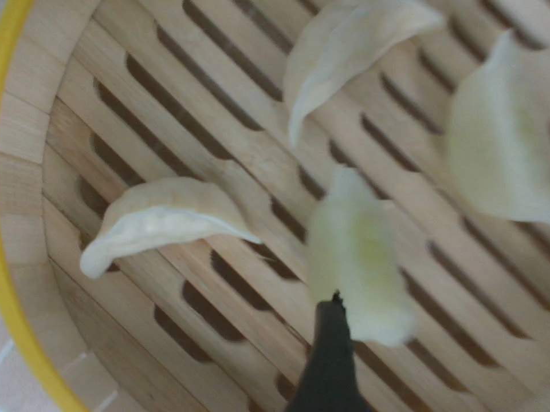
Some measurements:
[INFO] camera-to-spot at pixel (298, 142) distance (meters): 0.201
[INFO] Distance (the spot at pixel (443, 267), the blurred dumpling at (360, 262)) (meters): 0.033
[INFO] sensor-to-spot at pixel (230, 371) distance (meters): 0.202
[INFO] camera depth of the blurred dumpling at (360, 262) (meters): 0.195
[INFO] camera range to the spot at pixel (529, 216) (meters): 0.196
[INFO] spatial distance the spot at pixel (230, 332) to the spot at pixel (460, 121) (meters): 0.120
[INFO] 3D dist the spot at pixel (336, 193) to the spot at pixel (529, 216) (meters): 0.071
